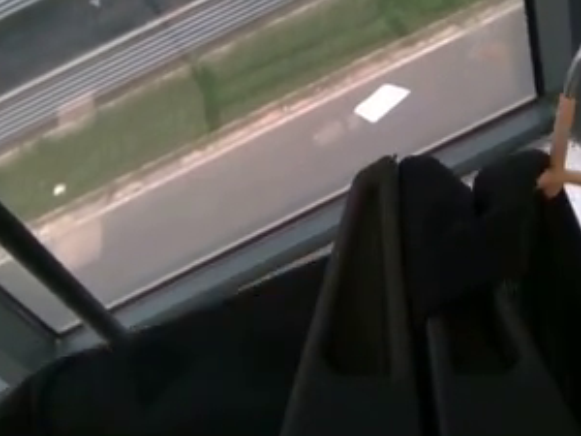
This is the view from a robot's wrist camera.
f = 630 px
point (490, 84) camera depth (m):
1.6
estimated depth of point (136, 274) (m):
1.6
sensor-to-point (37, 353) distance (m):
1.6
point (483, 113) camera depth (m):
1.6
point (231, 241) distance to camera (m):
1.6
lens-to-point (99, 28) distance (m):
1.2
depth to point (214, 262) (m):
1.6
